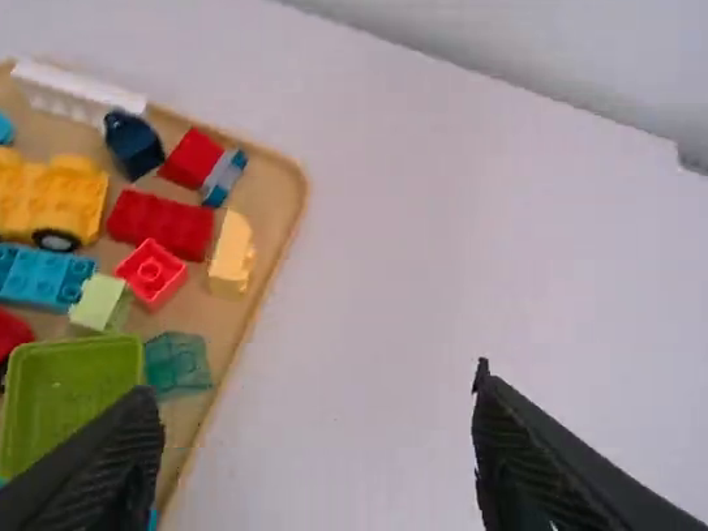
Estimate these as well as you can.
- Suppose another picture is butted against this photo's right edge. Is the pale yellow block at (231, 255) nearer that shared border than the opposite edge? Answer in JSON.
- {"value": "no"}
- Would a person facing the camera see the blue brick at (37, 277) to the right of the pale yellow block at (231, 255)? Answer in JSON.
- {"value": "yes"}
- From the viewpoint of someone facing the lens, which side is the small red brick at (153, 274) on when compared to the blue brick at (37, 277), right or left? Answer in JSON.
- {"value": "left"}
